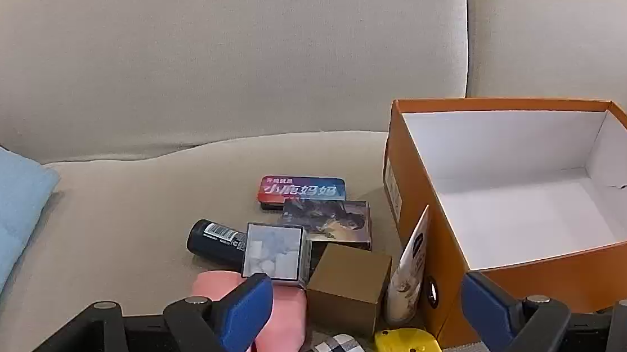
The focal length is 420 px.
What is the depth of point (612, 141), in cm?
47.0
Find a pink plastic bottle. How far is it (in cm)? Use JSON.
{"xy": [283, 328], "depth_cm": 29.0}
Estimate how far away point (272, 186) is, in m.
0.46
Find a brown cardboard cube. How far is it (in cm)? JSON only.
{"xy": [347, 288], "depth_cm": 31.7}
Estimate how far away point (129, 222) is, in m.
0.41
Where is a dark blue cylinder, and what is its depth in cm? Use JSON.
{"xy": [211, 240], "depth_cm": 37.8}
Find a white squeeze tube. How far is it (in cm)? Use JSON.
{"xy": [412, 271], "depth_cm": 31.5}
